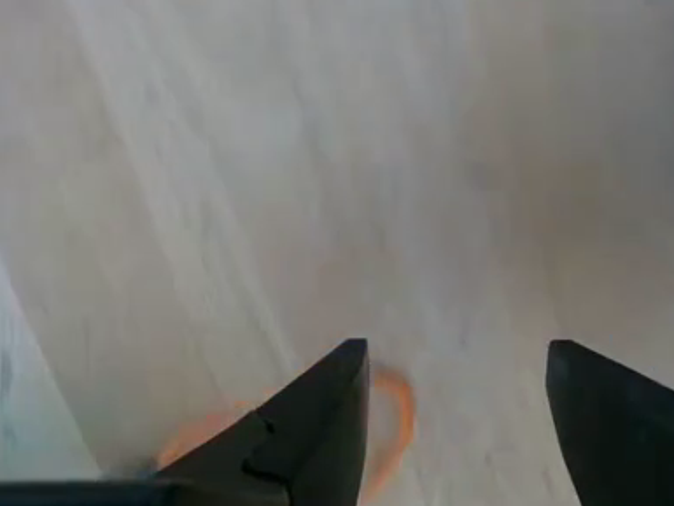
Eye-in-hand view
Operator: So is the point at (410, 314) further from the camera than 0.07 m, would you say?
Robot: yep
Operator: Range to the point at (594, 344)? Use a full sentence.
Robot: Along the camera's viewing axis, the point at (594, 344) is 0.135 m out.
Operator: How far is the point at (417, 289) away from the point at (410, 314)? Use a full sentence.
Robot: As the crow flies, the point at (417, 289) to the point at (410, 314) is 0.007 m.
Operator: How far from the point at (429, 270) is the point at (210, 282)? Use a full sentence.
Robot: The actual distance between the point at (210, 282) and the point at (429, 270) is close to 0.058 m.
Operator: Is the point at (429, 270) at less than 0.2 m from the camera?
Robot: yep
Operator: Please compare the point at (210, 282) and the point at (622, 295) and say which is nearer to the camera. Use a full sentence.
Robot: Between the point at (622, 295) and the point at (210, 282), the nearer to the camera turns out to be the point at (622, 295).
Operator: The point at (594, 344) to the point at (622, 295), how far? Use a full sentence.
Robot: In the real scene, the point at (594, 344) and the point at (622, 295) are separated by 0.014 m, point to point.
